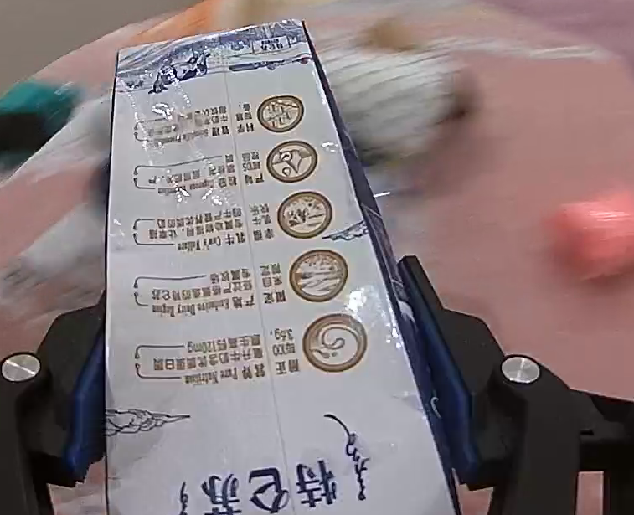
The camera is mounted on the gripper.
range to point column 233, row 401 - 9cm
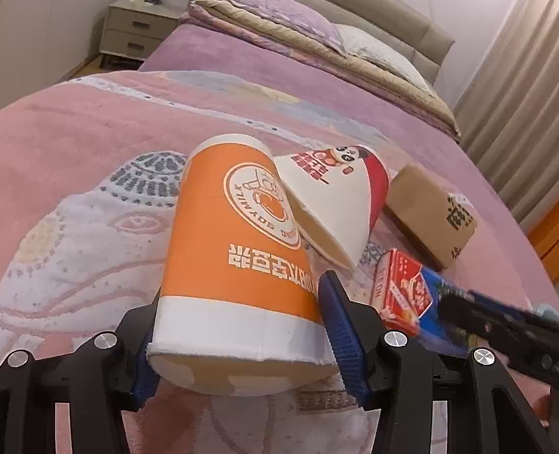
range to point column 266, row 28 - 122cm
